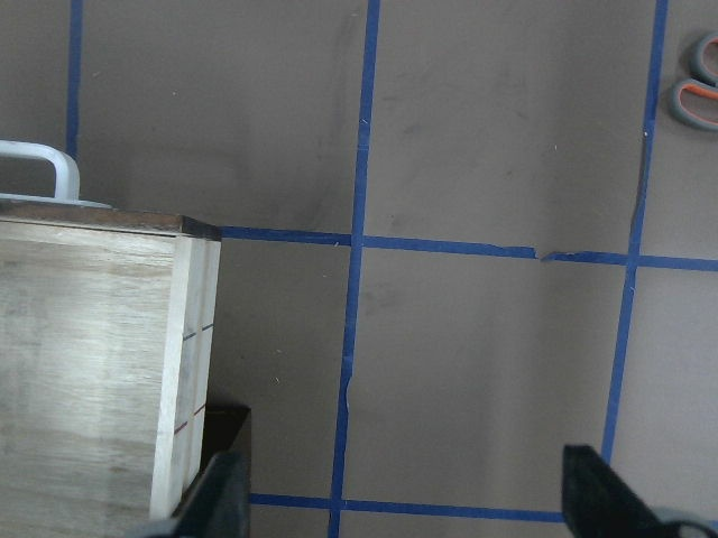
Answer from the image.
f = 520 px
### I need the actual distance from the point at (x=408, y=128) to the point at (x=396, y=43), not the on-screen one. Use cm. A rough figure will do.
7

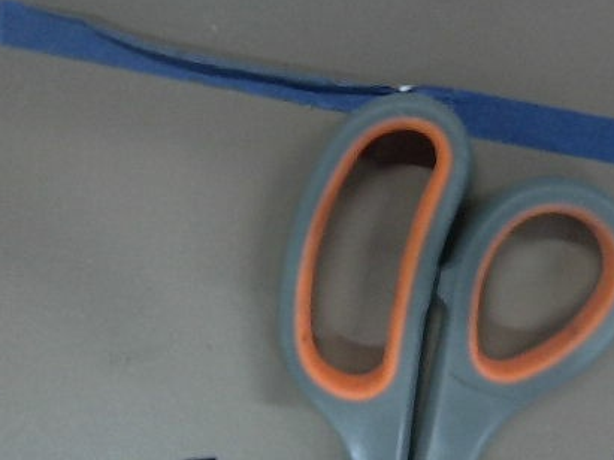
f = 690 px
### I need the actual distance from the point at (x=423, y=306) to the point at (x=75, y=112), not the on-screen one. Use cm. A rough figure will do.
9

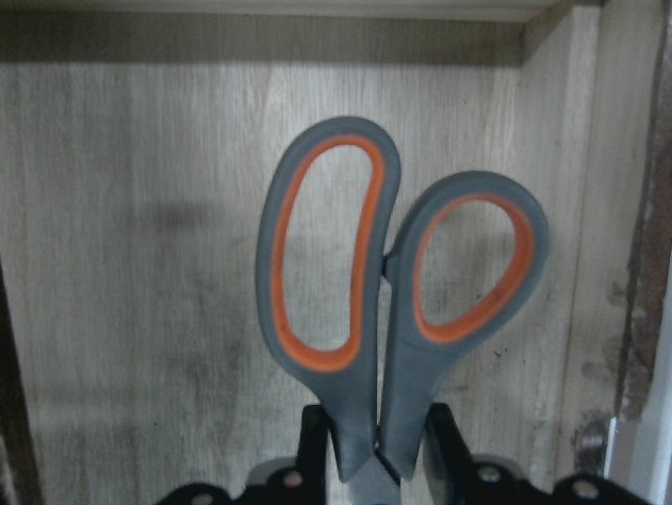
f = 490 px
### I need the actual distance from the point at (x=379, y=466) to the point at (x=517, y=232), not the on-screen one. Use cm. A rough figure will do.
8

